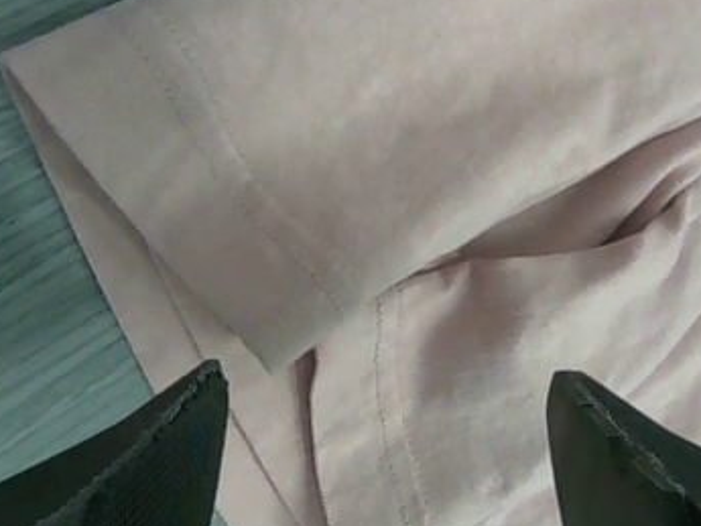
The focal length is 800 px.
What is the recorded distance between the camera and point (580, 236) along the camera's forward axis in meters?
0.205

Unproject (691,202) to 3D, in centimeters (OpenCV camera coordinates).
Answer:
(9.2, -1.7, 21.0)

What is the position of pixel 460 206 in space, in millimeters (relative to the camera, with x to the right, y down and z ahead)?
(26, -13, 186)

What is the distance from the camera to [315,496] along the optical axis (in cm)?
20.8

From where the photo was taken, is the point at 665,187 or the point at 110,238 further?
the point at 665,187

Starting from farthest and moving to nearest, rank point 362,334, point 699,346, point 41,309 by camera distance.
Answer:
point 699,346 → point 362,334 → point 41,309

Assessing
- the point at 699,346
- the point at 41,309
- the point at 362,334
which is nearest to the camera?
the point at 41,309

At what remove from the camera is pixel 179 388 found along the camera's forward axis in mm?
132

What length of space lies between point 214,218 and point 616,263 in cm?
10.1

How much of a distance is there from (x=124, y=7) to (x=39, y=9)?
15 millimetres

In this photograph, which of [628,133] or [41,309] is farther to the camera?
[628,133]

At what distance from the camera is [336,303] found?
0.174 metres

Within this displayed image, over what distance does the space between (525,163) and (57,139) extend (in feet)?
0.335

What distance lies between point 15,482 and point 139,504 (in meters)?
0.015

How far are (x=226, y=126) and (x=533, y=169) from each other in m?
0.075

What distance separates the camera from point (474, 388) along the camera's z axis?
20.2cm

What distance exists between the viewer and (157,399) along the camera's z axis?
128mm

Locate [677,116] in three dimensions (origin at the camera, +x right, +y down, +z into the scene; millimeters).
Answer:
(87, -39, 207)

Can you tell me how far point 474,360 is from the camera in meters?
0.200

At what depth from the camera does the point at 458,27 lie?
175mm

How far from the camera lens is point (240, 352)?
18.6cm

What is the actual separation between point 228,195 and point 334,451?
73mm
